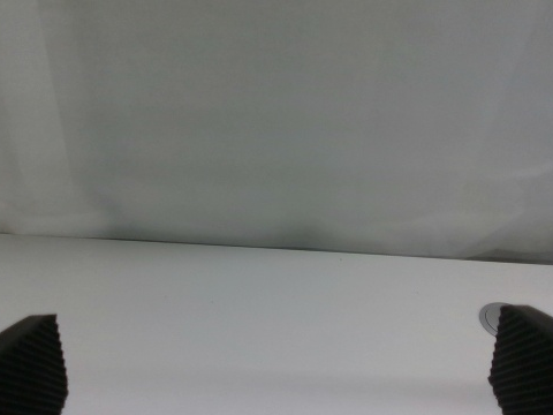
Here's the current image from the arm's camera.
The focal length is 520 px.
Depth to the surface at 387,108, please. No need to be exact. Say it as you would aloud.
=> Five hundred fifty-five millimetres.
Can you see the table? Answer yes or no.
=> Yes.
